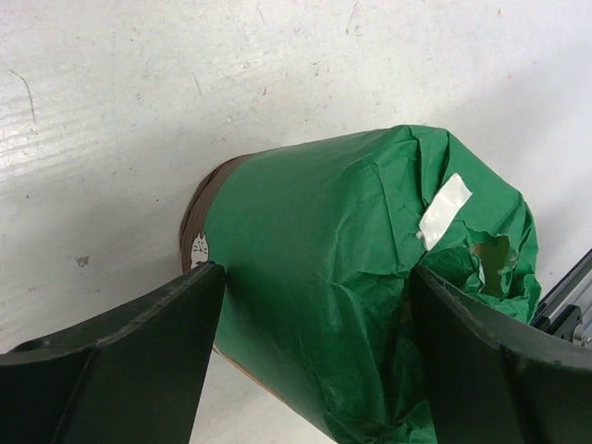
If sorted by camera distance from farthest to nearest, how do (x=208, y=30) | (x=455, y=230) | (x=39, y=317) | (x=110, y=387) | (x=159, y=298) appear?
(x=208, y=30), (x=39, y=317), (x=455, y=230), (x=159, y=298), (x=110, y=387)

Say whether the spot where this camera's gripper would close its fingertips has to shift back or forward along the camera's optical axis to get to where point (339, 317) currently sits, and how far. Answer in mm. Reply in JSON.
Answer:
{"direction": "back", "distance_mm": 40}

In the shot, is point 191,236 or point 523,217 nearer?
point 523,217

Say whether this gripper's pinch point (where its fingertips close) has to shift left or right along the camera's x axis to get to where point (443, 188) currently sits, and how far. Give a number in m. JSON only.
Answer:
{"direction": "right", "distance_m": 0.042}

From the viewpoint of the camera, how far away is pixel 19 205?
165mm

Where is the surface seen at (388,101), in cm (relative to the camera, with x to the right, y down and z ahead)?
(6.2, -8.0, 26.2)

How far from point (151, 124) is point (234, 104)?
4.3 cm

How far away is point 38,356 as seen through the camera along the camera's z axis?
0.216 feet

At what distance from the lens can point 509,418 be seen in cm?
6.3

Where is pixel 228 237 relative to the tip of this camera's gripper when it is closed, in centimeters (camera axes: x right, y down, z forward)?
(-3.3, -1.3, 0.9)

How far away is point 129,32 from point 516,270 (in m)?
0.189

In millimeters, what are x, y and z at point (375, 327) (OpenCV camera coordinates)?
(23, 30, 113)

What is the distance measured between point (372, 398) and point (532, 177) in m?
0.342

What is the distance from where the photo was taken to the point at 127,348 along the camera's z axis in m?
0.084

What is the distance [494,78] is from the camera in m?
0.322

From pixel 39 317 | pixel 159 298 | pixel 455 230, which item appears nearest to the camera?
pixel 159 298

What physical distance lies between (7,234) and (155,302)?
0.099m

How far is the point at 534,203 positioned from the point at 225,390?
0.330m

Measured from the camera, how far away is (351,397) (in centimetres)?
11.1

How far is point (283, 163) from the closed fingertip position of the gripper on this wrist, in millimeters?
43

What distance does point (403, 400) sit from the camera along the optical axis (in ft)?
0.375

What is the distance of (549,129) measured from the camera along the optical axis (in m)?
0.378

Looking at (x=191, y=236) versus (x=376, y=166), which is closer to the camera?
(x=376, y=166)

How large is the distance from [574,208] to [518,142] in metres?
0.141

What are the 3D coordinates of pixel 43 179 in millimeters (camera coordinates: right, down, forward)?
(-102, -17, 169)

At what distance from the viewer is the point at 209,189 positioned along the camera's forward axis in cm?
19.5
